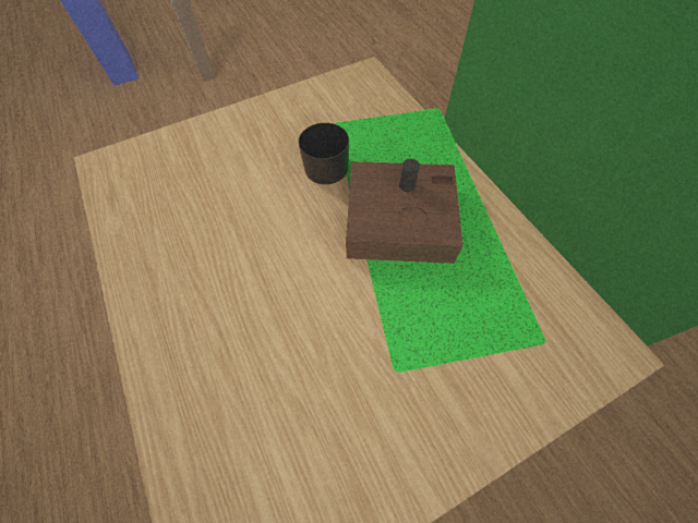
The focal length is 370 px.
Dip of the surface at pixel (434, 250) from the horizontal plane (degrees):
89
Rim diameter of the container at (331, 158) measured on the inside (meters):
0.092
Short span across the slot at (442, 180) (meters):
0.019
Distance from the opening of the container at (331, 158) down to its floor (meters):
0.067
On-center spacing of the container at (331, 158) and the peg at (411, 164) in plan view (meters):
0.179
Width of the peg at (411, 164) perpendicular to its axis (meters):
0.029
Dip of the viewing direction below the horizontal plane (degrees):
61
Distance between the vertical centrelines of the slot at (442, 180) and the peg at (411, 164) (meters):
0.064
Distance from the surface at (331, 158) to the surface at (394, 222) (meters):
0.171
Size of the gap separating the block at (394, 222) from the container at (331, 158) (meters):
0.018
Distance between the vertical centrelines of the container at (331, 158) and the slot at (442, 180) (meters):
0.229
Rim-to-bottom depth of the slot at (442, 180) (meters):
0.010
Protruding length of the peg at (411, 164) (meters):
0.051
